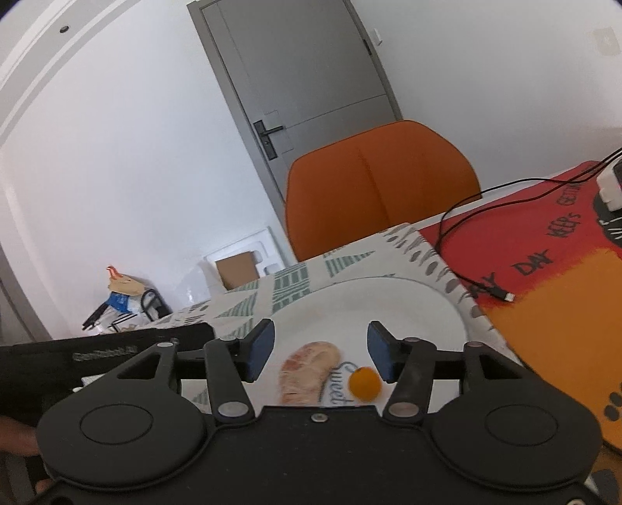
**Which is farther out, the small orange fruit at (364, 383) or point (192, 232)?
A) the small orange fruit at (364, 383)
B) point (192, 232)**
B

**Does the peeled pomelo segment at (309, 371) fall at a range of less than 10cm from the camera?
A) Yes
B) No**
B

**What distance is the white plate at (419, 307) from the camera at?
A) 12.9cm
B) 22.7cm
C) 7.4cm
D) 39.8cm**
B

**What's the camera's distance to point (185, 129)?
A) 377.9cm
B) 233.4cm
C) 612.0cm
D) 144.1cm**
D

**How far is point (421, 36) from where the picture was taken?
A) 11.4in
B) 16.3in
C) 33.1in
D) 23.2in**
C

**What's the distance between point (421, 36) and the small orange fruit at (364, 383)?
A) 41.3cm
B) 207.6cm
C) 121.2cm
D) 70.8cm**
C

